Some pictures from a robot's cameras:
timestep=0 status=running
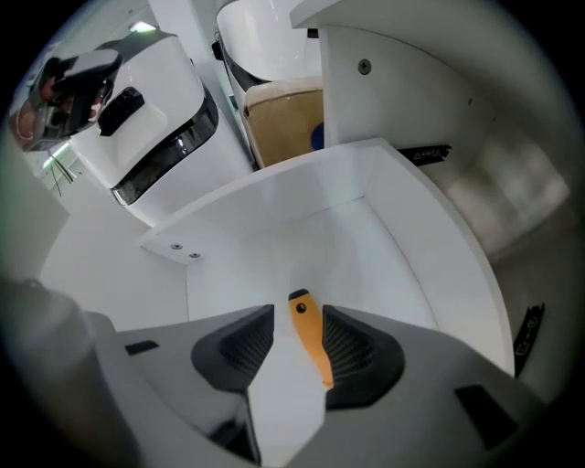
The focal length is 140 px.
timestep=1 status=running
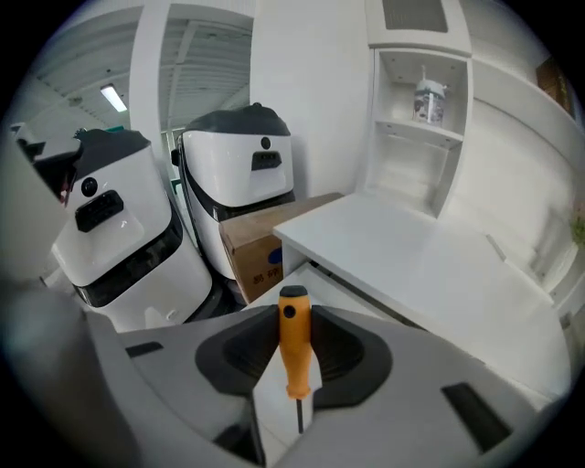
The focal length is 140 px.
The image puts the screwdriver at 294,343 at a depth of 97 millimeters.
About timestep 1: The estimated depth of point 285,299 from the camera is 98 millimeters.
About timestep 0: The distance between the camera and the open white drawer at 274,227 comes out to 186 millimeters.
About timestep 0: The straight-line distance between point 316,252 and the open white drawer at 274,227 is 66 millimeters.
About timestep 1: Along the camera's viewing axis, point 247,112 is 424 millimeters out.
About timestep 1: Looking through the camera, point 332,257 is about 200 millimeters away.
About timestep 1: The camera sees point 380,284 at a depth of 159 millimeters.
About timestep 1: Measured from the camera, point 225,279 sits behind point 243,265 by 345 millimeters.
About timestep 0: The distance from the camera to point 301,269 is 162 millimeters.
